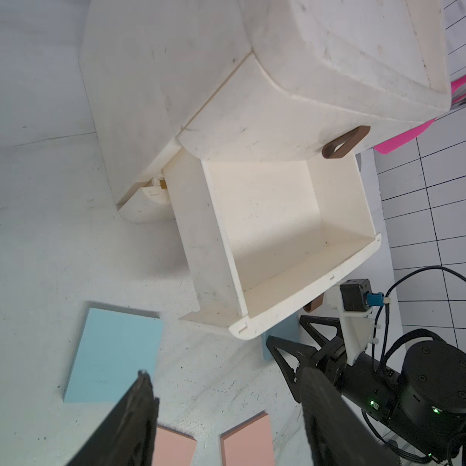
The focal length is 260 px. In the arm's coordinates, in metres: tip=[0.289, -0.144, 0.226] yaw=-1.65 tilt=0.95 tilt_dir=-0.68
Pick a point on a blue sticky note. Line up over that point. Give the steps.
Blue sticky note: at (118, 345)
Going straight down, the gripper lands at: (90, 338)
Error right in the picture ≈ 0.026 m
Error up in the picture ≈ -0.008 m
Picture right, in the arm's axes = (cos(yaw), sin(yaw)) = (cos(-1.65), sin(-1.65)) = (-0.079, -0.997)
Picture up, in the arm's axes = (-sin(yaw), cos(yaw)) = (0.997, -0.079)
Move = error right × picture right + error up × picture up = 0.026 × (-0.079, -0.997) + (-0.008) × (0.997, -0.079) = (-0.010, -0.025) m
Goal = tip + move = (0.289, -0.144) + (-0.010, -0.025) = (0.279, -0.169) m
Distance to move = √((-0.010)² + (-0.025)²) = 0.027 m
Lined up before the move (within 0.02 m)? 0.027 ≥ 0.02, so no
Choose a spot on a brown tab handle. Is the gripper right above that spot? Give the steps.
Brown tab handle: at (351, 138)
Going straight down, the gripper lands at: (90, 338)
Error right in the picture ≈ 0.135 m
Error up in the picture ≈ 0.150 m
Picture right, in the arm's axes = (cos(yaw), sin(yaw)) = (cos(-1.65), sin(-1.65)) = (-0.079, -0.997)
Picture up, in the arm's axes = (-sin(yaw), cos(yaw)) = (0.997, -0.079)
Move = error right × picture right + error up × picture up = 0.135 × (-0.079, -0.997) + 0.150 × (0.997, -0.079) = (0.139, -0.146) m
Goal = tip + move = (0.289, -0.144) + (0.139, -0.146) = (0.428, -0.290) m
Distance to move = √(0.139² + (-0.146)²) = 0.202 m
Lined up (within 0.02 m)? 0.202 ≥ 0.02, so no
